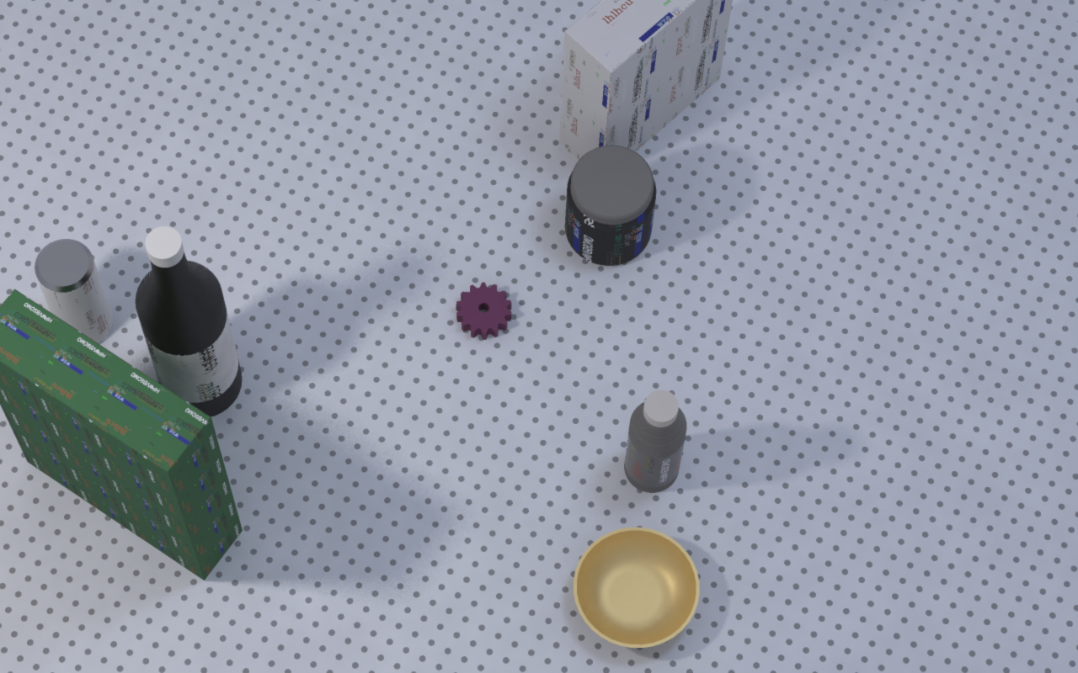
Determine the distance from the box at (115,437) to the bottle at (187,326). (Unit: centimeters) 16
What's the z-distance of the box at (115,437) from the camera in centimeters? 207
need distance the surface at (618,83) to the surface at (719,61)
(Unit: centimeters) 20
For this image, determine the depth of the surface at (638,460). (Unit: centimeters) 230
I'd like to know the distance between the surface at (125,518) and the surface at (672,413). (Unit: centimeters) 50
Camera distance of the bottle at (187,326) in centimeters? 221
